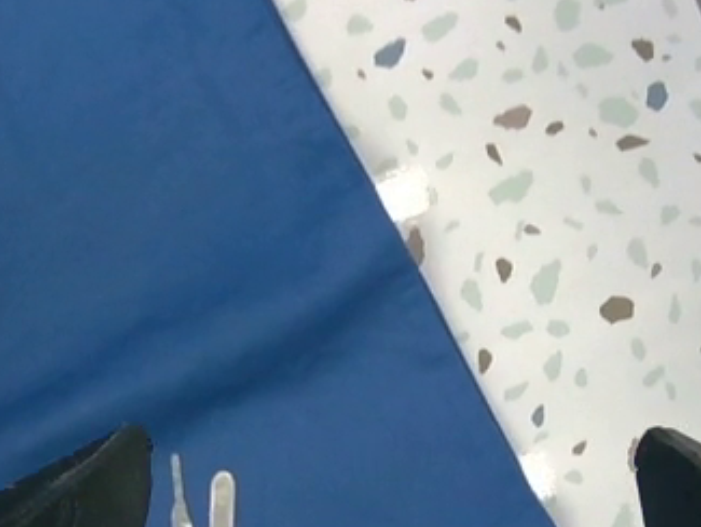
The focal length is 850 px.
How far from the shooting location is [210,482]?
41.5cm

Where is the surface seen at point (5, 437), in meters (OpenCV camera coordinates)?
(-0.160, 0.081, 0.395)

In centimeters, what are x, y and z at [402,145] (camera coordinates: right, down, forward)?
(2.7, -6.0, 44.7)

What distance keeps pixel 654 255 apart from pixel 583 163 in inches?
2.47

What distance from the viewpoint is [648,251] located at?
449 mm

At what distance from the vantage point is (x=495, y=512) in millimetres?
415

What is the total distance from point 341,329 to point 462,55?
15.9 cm

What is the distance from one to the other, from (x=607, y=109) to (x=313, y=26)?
0.526 ft

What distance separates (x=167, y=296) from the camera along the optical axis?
417mm

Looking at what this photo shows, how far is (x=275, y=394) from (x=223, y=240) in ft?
0.259

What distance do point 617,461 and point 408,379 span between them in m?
0.121

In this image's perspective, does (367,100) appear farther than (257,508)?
Yes

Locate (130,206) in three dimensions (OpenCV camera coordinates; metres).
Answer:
(-0.107, -0.027, 0.427)

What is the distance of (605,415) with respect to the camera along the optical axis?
1.433 feet

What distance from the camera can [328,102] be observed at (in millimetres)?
440

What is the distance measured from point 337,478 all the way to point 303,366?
5.9 cm

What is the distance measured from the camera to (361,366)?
424 mm

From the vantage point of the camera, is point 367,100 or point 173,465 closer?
point 173,465

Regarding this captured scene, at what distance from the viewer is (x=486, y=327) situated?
17.26 inches

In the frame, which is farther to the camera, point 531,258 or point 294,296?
point 531,258

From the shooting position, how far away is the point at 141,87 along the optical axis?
1.429 feet
